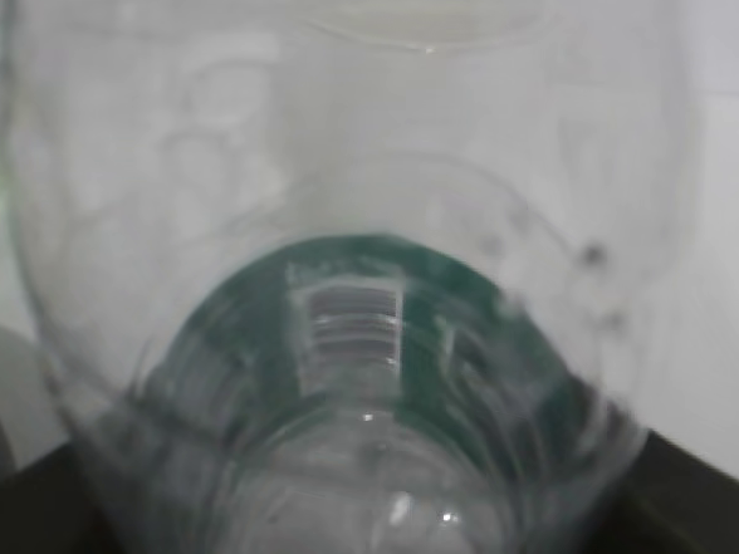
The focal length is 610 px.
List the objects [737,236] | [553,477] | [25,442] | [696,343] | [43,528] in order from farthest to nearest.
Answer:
1. [737,236]
2. [696,343]
3. [25,442]
4. [553,477]
5. [43,528]

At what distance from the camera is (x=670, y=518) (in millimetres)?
63

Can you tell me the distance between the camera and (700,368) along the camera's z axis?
0.606 feet

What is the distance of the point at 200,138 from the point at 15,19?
12.1 centimetres

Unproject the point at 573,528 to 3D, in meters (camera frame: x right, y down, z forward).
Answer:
(0.027, 0.033, 0.083)

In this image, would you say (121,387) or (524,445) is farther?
(121,387)

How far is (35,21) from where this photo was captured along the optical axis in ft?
0.999

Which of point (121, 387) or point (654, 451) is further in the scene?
point (121, 387)

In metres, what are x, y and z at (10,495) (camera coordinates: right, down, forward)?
(-0.040, 0.024, 0.071)

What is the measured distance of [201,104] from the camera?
29.3cm

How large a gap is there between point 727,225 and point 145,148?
0.787 ft

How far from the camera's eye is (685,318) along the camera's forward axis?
0.199m

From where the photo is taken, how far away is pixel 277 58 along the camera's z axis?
307 mm

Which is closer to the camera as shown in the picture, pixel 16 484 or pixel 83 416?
pixel 16 484

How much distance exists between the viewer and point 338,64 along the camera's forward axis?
0.307 metres

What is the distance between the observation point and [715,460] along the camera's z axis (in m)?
0.165

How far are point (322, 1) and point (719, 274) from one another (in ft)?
0.741

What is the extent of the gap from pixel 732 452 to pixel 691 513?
123 millimetres

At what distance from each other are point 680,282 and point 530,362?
0.135 metres

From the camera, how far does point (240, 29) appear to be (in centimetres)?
31.3

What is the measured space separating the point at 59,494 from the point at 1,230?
176 millimetres

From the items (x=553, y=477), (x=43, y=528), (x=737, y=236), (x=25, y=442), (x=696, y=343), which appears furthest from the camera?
(x=737, y=236)

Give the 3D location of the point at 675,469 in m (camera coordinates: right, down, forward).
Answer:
(0.035, 0.022, 0.073)
